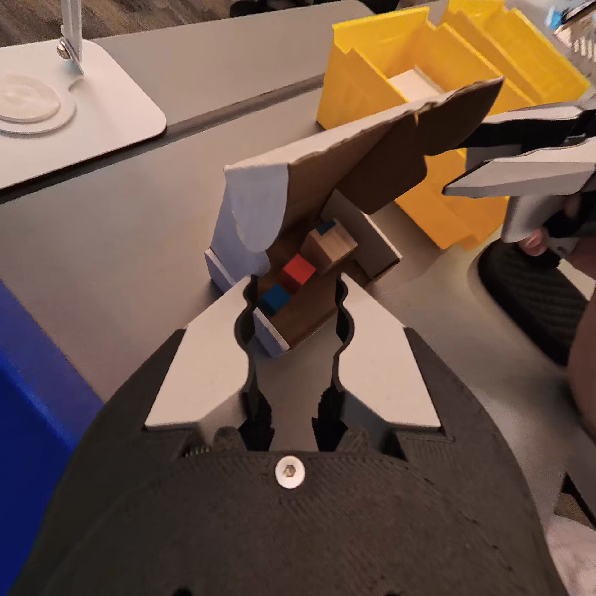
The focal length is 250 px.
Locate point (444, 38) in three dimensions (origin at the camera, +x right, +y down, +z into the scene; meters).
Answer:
(0.213, -0.378, 0.364)

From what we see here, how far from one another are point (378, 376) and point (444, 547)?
0.124 feet

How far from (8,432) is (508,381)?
473 mm

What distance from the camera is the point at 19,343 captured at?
0.137 meters

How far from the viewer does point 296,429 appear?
0.735 feet

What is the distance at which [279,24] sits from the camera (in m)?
0.431

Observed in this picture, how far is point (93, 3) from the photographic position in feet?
4.290

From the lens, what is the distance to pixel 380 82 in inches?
10.69

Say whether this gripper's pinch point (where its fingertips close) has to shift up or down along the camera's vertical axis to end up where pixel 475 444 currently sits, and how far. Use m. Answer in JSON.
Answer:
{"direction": "down", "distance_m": 0.048}

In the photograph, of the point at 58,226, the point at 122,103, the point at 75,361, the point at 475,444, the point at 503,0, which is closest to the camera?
the point at 475,444

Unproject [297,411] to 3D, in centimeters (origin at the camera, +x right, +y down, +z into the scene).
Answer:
(-0.1, 10.4, 22.9)

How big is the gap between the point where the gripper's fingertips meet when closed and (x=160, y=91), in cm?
33.8

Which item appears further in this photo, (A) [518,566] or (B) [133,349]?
(B) [133,349]

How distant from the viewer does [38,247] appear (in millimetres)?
218

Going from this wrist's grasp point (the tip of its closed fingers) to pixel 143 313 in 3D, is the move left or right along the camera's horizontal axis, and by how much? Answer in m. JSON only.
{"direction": "left", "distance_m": 0.137}

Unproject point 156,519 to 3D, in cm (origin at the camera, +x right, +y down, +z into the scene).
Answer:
(-2.5, 3.9, 4.4)

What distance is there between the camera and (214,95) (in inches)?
13.19

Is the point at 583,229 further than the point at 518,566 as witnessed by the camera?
Yes

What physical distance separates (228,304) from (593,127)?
0.258 metres

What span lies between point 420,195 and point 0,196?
0.437 meters

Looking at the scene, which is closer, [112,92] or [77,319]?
[77,319]

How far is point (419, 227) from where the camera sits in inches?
13.84

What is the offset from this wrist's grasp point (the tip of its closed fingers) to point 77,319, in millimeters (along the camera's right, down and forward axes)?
(-183, 32, 56)

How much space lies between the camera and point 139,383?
7.3 cm

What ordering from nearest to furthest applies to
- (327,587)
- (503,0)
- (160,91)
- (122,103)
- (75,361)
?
(327,587) < (75,361) < (122,103) < (160,91) < (503,0)

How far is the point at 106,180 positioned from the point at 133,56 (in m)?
0.201

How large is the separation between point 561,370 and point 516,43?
2.429ft
